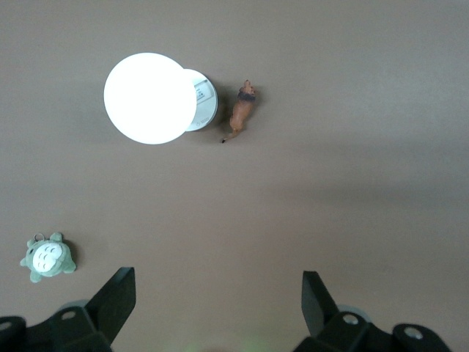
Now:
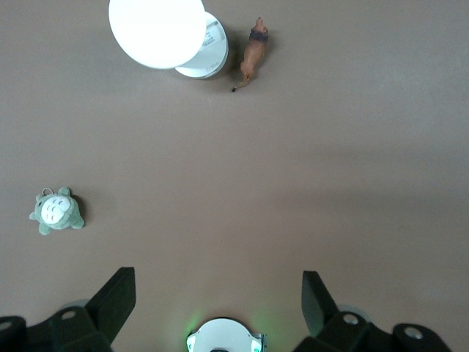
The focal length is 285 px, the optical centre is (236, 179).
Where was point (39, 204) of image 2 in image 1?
[31, 251]
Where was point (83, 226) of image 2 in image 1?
[74, 270]
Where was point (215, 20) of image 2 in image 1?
[204, 78]
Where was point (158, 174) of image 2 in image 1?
[150, 219]
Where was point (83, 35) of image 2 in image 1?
[76, 89]
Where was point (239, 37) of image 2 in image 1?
[228, 92]
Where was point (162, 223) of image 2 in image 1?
[154, 266]
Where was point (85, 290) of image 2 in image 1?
hidden
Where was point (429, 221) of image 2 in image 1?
[411, 261]
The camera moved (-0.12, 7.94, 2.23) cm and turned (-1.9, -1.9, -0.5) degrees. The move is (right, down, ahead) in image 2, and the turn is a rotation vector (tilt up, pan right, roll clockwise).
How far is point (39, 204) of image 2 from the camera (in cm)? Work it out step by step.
Same point in image 1: (31, 251)
Lens distortion: small
With the camera's turn undone = (31, 251) rotated by (1.9, 1.9, 0.5) degrees = (46, 238)
Disparity in y = 238 − 204 = 34 px
Pixels from centre = 238 − 179 = 59 px
Depth = (focal length × move down − pixels from centre × move ahead) ÷ disparity = (285 × 7.94 − 59 × 2.23) ÷ 34 = (2262.9 − 131.57) ÷ 34 = 2131.33 ÷ 34 = 62.7 cm
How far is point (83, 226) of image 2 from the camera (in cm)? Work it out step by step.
Same point in image 1: (74, 270)
Lens distortion: small
With the camera's turn undone = (74, 270) rotated by (1.9, 1.9, 0.5) degrees = (87, 257)
Disparity in y = 257 − 226 = 31 px
Pixels from centre = 257 − 179 = 78 px
Depth = (focal length × move down − pixels from centre × move ahead) ÷ disparity = (285 × 7.94 − 78 × 2.23) ÷ 31 = (2262.9 − 173.94) ÷ 31 = 2088.96 ÷ 31 = 67.4 cm
